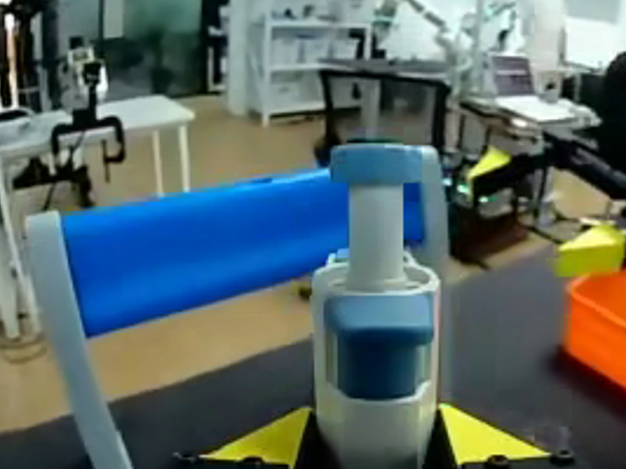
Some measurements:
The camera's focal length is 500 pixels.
Which would the camera see as farther away: point (78, 66) or the white-and-blue pipette at (376, 345)? Reply in plain English.
Answer: From the camera's viewpoint, the farther of point (78, 66) and the white-and-blue pipette at (376, 345) is point (78, 66).
Please give distance of point (338, 240) from the white-and-blue pipette at (376, 345). Reply in plain English.
Answer: The actual distance between point (338, 240) and the white-and-blue pipette at (376, 345) is close to 25.8 cm.
For this image, determine the depth of point (570, 315). Reply in plain English.
Answer: The range from the camera to point (570, 315) is 54.2 cm.
Tell which is farther away: point (338, 240) or point (113, 71). Reply in plain English.
Answer: Between point (338, 240) and point (113, 71), the greater distance from the camera belongs to point (113, 71).
